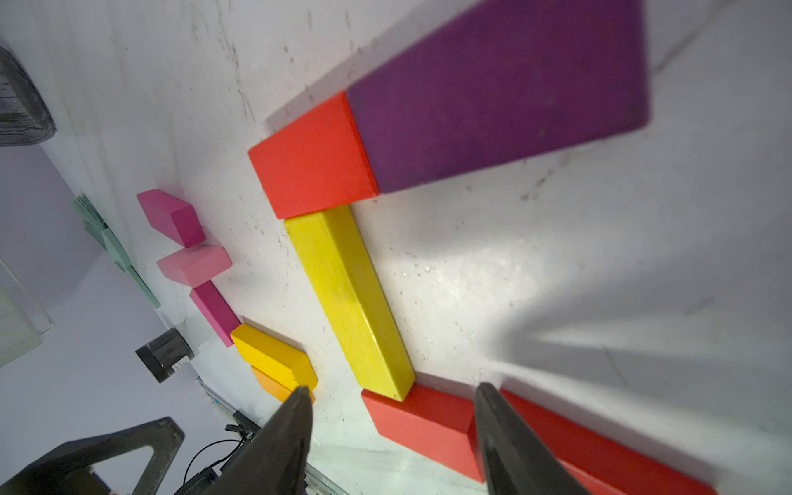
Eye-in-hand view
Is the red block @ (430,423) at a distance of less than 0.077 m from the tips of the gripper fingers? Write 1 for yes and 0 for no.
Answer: 1
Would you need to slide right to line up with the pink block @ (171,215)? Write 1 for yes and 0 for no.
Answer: 0
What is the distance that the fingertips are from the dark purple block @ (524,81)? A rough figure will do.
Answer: about 0.09 m
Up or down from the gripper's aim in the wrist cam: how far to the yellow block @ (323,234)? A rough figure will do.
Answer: 0.04 m up
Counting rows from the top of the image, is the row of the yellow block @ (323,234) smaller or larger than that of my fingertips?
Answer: smaller
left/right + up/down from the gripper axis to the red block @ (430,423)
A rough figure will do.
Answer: 0.02 m right and 0.03 m down
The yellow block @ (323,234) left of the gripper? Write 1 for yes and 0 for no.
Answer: 1
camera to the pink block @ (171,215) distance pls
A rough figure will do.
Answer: about 0.20 m
